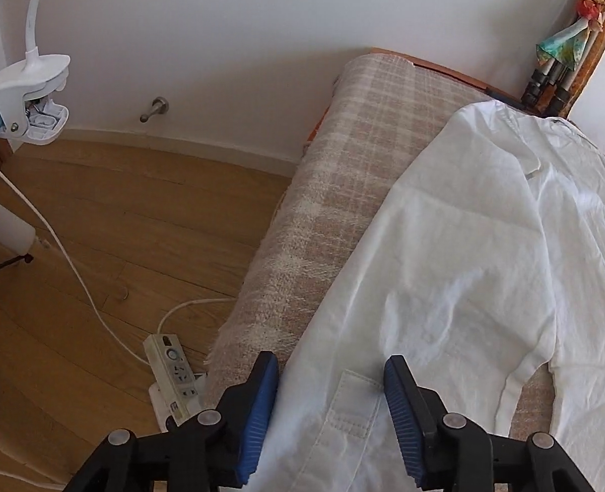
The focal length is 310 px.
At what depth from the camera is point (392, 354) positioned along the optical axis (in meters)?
0.12

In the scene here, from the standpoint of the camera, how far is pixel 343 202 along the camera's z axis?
0.18 m

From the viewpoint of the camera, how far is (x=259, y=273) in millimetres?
151

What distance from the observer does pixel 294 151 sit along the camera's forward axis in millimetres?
648

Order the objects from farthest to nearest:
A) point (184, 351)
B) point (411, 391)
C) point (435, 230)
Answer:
point (184, 351)
point (435, 230)
point (411, 391)

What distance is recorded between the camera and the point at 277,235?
0.540ft

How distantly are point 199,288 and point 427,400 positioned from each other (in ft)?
1.60

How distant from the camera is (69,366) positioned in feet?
1.33

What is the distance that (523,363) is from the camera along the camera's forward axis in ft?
0.36

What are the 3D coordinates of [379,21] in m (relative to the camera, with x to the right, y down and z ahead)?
(0.112, -0.366, 0.392)

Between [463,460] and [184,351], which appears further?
[184,351]

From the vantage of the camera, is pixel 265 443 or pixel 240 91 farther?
pixel 240 91

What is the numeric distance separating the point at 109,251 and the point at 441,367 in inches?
24.45

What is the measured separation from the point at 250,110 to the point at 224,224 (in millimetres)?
241

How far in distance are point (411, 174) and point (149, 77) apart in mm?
658

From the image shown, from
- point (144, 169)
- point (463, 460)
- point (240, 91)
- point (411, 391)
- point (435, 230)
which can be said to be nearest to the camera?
point (463, 460)

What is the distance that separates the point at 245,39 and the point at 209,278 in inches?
17.45

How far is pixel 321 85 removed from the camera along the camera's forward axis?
0.52m

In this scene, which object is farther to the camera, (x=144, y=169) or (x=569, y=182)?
(x=144, y=169)

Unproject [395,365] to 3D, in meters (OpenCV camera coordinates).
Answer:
(0.033, 0.043, 0.102)

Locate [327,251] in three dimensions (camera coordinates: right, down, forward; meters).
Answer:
(0.012, 0.003, 0.156)

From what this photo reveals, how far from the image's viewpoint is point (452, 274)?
12.8 cm

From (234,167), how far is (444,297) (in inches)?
25.65
